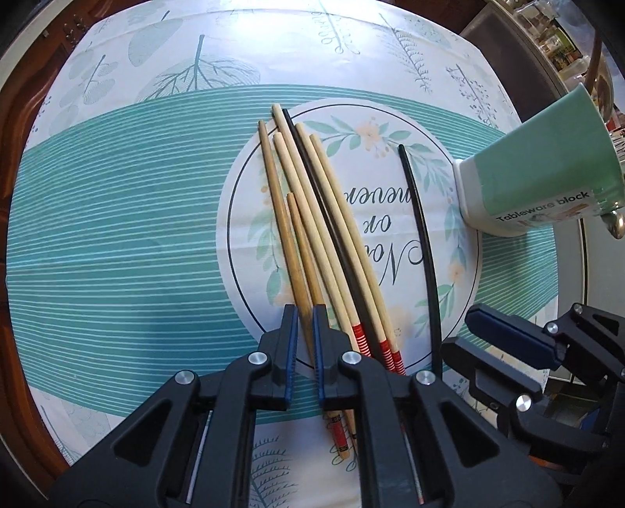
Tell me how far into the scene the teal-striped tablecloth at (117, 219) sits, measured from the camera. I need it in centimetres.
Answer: 11.7 centimeters from the camera.
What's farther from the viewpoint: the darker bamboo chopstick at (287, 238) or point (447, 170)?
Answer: My answer is point (447, 170).
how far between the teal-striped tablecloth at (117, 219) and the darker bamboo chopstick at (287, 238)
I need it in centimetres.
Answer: Approximately 11.2 centimeters.
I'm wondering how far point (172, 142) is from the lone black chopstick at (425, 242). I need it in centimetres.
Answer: roughly 18.4 centimeters
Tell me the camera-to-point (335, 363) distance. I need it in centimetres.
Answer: Estimated at 8.0 centimeters.
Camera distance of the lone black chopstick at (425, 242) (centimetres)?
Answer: 15.3 centimeters from the camera.
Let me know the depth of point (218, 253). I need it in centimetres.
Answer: About 12.9 centimeters from the camera.
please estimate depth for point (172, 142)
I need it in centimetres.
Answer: Maybe 12.9 centimeters.
